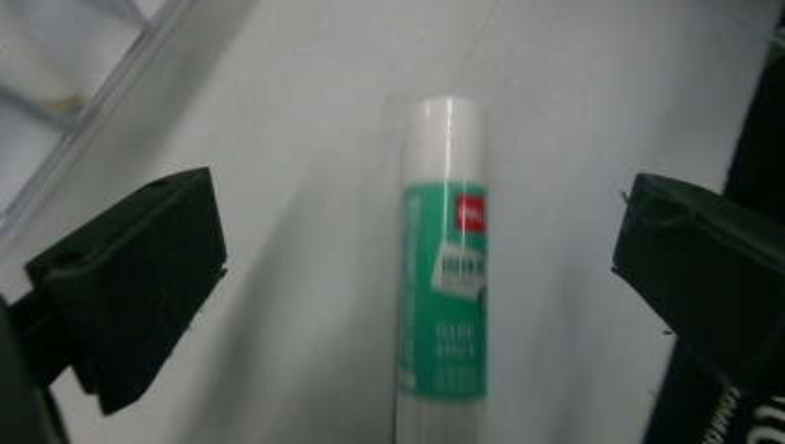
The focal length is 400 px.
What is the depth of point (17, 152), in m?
0.120
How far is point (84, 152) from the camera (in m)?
0.122
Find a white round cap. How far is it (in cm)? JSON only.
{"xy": [445, 152], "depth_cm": 11.1}
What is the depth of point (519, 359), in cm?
12.9
